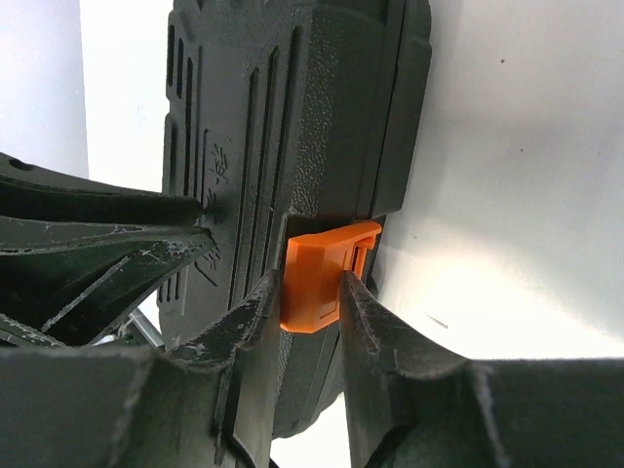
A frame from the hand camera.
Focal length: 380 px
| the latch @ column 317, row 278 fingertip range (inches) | 0.6 |
